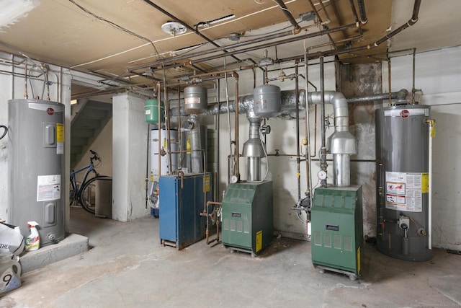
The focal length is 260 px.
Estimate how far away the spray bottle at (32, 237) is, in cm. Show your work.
Endpoints: (32, 221), (32, 250)
Actual span ≈ 31.8 cm
Apparent span = 250 - 221 = 29 px
Distance = focal length * actual span / apparent span = 260 * 31.8 / 29 = 285.1 cm
